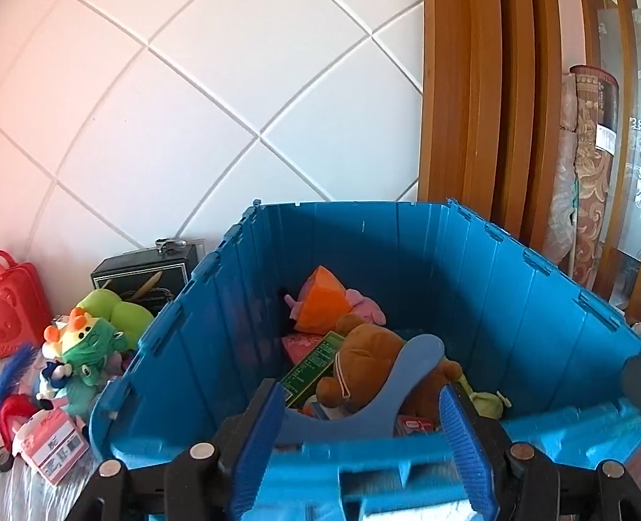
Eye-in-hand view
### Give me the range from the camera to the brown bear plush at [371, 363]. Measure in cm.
38.3cm

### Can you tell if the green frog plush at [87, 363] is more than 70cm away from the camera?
Nope

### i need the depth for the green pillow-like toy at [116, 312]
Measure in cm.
62.1cm

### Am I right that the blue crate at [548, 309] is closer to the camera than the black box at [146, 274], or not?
Yep

